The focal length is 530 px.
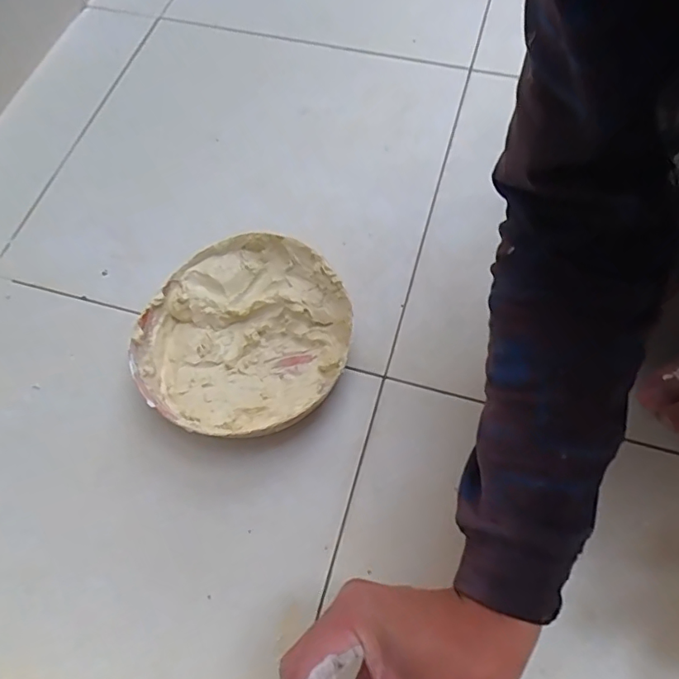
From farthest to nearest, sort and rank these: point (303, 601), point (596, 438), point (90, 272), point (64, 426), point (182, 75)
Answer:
point (182, 75) > point (90, 272) > point (64, 426) > point (303, 601) > point (596, 438)

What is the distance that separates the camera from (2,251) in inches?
20.84

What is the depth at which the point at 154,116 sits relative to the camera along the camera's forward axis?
0.611 meters

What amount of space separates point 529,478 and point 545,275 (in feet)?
0.368

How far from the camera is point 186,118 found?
612 mm

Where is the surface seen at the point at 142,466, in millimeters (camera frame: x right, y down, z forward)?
(-160, 103, 431)

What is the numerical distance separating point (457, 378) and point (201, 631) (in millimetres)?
277

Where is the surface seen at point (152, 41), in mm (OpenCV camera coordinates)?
(-232, -369, 657)

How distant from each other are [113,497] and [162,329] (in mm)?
146

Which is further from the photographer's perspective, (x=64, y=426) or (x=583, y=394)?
(x=64, y=426)

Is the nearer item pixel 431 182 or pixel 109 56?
pixel 431 182

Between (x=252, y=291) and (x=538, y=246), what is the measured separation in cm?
26.3

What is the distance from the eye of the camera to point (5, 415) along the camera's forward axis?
1.509ft

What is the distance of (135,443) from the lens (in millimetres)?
440

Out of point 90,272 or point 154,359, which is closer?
point 154,359

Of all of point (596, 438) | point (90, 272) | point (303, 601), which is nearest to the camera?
point (596, 438)

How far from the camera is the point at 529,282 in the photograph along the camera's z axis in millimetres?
305

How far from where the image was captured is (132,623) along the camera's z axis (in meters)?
0.382

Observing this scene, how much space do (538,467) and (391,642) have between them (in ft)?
0.386

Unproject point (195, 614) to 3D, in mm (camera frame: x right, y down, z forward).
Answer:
(-105, 200, 386)

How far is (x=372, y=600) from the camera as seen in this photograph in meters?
0.282

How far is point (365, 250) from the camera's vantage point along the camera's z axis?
20.52 inches

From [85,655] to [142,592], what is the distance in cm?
5.3
